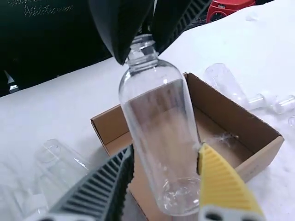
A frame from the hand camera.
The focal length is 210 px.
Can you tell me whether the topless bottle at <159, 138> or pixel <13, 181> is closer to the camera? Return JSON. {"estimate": "topless bottle at <159, 138>"}
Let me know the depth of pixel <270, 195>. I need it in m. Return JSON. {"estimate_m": 0.222}
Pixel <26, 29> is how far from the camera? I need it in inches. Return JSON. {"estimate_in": 19.1}
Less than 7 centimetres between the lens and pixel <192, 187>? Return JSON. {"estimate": false}
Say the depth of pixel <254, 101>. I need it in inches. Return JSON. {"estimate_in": 12.5}
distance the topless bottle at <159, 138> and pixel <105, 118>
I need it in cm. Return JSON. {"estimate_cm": 15.7}
